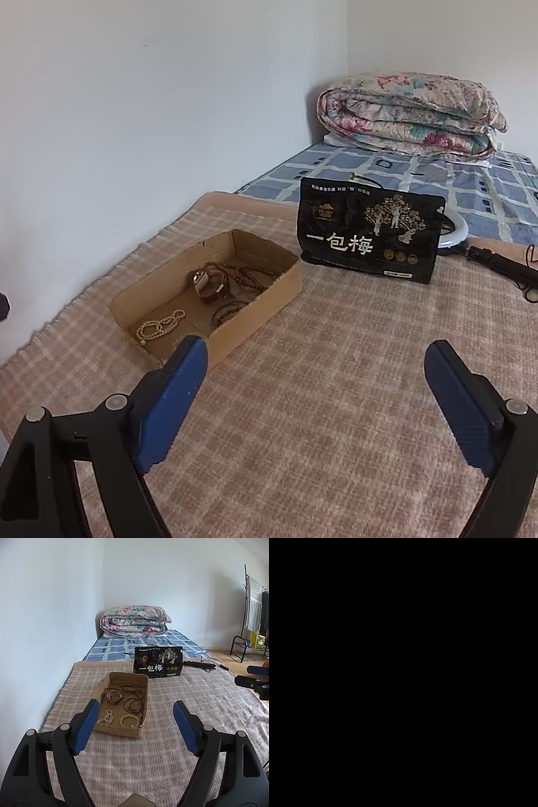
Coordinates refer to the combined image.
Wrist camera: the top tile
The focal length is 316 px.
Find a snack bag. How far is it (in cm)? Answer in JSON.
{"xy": [369, 229], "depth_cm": 49.7}
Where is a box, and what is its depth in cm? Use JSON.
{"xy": [208, 296], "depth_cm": 45.9}
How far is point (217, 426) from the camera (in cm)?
30.1
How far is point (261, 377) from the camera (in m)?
0.359
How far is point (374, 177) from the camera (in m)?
0.930
